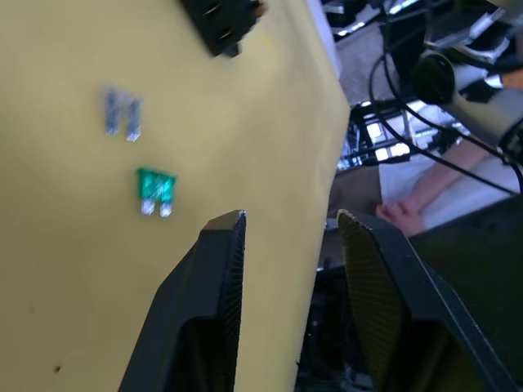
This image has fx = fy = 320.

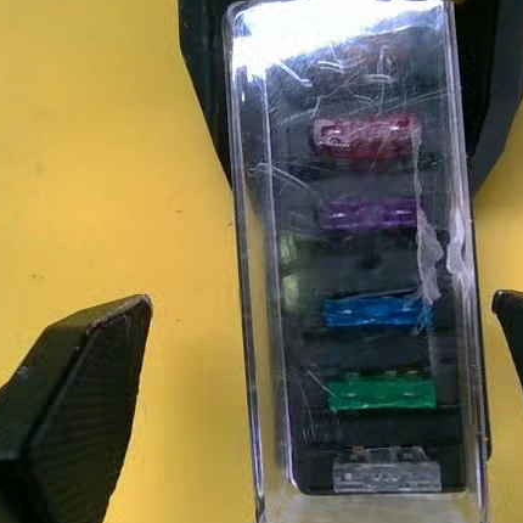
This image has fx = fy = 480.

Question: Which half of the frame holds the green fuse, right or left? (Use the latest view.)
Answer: Right

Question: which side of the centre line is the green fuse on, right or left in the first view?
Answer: Left

